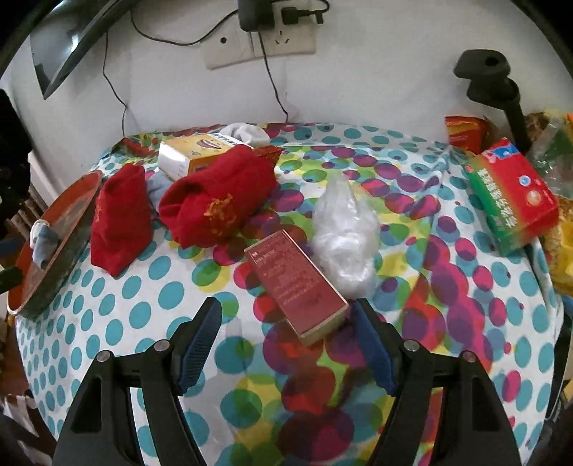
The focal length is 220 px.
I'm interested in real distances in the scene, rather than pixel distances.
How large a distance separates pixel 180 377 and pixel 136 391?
0.310 ft

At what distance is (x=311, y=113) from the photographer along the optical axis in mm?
282

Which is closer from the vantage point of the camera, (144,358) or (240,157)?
(144,358)

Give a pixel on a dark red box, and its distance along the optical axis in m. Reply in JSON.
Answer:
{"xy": [295, 286], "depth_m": 0.106}

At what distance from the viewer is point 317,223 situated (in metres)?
0.130

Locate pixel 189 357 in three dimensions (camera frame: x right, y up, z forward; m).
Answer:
(-0.036, -0.042, 0.070)

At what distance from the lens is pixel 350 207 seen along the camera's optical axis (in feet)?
0.405

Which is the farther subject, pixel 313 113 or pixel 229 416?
pixel 313 113

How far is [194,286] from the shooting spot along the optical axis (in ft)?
0.488

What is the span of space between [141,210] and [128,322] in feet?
0.314

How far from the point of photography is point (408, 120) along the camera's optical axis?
23.8 cm

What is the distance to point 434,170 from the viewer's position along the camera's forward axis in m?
0.167

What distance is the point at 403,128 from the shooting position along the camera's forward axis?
0.249 m

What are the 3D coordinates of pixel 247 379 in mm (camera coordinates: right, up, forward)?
(-21, -73, 104)

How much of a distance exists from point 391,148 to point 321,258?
19.7cm

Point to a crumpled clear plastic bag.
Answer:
(343, 236)

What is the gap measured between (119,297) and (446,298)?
0.252 m

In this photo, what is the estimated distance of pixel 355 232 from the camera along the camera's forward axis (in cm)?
11.5

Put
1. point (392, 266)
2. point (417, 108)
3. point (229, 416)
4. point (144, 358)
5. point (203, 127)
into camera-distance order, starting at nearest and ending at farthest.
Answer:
point (144, 358)
point (229, 416)
point (392, 266)
point (417, 108)
point (203, 127)
